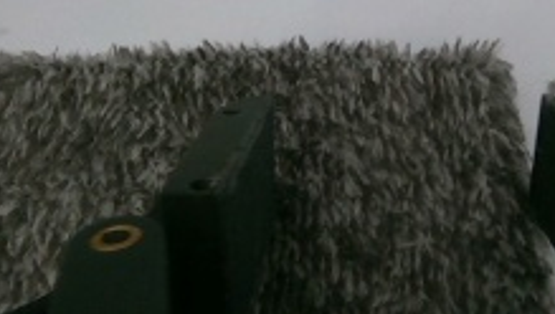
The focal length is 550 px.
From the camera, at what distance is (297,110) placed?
0.375ft

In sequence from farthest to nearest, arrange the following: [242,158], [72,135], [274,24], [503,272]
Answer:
[274,24] → [72,135] → [503,272] → [242,158]

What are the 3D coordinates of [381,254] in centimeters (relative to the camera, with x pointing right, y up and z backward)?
(2.0, -1.8, -10.5)

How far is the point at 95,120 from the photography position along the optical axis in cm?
12.2

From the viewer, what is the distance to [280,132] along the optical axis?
107mm

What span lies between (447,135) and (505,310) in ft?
0.12

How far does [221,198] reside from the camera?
0.225 feet

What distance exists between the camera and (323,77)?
0.381ft

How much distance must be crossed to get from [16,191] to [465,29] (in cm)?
11.0

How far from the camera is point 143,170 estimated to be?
104mm

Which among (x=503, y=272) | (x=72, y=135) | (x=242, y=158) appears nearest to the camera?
(x=242, y=158)

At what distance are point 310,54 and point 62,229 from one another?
0.06 m

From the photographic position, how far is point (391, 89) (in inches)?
4.53

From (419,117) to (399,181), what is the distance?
0.01m

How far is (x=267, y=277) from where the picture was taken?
0.09 m

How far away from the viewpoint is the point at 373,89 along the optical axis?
11.5 cm

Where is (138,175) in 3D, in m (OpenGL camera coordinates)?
(-0.024, -0.003, -0.104)

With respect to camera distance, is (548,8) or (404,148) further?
(548,8)

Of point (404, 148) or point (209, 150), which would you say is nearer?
point (209, 150)

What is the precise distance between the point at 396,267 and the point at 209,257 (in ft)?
0.15

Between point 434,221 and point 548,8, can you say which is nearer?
point 434,221

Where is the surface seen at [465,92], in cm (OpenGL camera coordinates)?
(3.9, 1.3, -11.1)

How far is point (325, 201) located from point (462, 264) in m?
0.03
